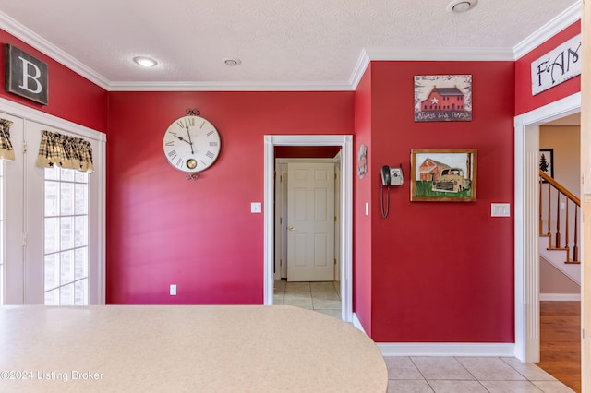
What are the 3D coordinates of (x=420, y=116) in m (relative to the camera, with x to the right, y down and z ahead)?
(1.01, -0.64, 2.53)

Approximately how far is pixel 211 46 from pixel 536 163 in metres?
2.69

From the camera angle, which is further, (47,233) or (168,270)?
(168,270)

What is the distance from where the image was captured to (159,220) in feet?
10.6

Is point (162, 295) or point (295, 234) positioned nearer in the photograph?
point (162, 295)

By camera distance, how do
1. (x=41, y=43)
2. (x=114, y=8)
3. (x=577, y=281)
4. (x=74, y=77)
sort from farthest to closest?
(x=577, y=281) > (x=74, y=77) > (x=41, y=43) > (x=114, y=8)

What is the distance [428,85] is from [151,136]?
8.78ft

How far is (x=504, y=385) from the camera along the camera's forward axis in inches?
86.1

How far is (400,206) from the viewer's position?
2.53m

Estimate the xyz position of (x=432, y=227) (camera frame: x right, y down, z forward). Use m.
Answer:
(1.11, 0.25, 2.53)

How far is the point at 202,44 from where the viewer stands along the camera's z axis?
2393mm

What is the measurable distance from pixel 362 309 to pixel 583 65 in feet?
7.65

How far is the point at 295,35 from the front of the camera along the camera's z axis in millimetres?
2252

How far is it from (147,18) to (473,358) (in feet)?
11.4

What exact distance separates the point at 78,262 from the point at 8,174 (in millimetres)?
1069

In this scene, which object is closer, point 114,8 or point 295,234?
point 114,8

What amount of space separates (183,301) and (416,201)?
2.47 metres

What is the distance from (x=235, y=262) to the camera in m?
3.25

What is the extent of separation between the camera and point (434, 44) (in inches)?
94.8

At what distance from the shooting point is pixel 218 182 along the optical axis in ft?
10.7

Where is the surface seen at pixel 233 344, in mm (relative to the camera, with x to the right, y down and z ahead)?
(-175, 417, 882)

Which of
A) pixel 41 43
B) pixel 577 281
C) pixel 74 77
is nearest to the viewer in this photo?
pixel 41 43

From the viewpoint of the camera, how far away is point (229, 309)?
3.78 feet
